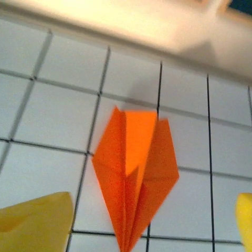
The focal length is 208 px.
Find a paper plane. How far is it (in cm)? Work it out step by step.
Position in the image: (135, 173)
Opposite edges: (123, 110), (148, 224)
Size in the image = √((148 − 123)² + (224 − 110)²) = 117 px
Actual size ≈ 16.6 cm
Depth = focal length × actual size ÷ size in the image = 208 × 16.6 ÷ 117 = 29.5 cm
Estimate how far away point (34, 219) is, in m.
0.067
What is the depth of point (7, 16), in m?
0.337
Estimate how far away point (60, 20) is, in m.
0.364
